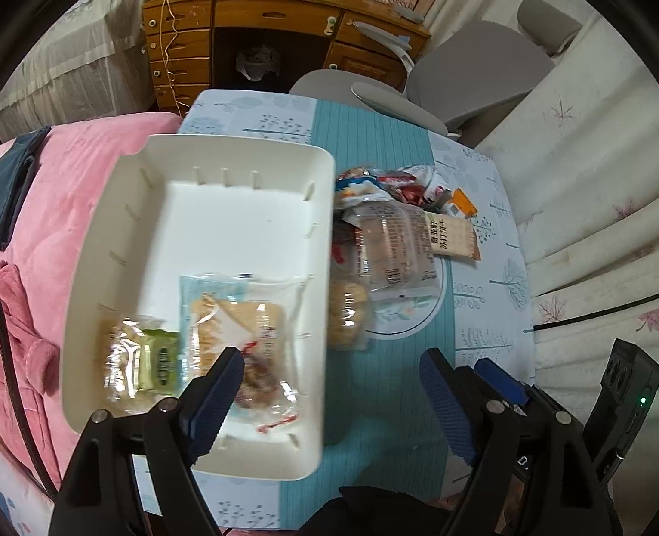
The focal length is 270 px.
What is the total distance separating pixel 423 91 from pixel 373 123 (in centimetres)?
46.0

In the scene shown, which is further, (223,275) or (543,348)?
(543,348)

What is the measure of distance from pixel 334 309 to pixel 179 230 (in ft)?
0.691

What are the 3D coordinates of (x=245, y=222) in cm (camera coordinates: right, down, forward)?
(-10.2, -5.6, 31.1)

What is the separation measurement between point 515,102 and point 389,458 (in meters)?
0.717

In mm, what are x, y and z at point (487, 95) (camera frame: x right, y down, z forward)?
(377, -421, 455)

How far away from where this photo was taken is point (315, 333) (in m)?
0.226

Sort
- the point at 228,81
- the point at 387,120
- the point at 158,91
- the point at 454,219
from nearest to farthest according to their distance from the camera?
the point at 454,219, the point at 387,120, the point at 158,91, the point at 228,81

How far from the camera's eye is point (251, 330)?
24.4 cm

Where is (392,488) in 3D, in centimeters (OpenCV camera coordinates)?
(8.1, 28.2, 24.7)

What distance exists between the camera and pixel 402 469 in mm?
260

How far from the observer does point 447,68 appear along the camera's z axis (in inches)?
23.11

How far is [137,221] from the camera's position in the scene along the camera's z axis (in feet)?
0.894

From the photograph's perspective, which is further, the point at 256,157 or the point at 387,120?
the point at 387,120

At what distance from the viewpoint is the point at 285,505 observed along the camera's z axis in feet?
0.699

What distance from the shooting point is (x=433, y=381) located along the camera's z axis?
0.095 meters

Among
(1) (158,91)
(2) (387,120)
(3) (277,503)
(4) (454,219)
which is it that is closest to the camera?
(3) (277,503)

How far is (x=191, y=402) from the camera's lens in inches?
2.91

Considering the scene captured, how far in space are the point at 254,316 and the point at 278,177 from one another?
0.552 ft

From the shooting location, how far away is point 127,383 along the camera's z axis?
7.49 inches

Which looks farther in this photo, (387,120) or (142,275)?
(387,120)

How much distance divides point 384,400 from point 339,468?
10.1 cm

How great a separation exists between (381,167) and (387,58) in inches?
32.50
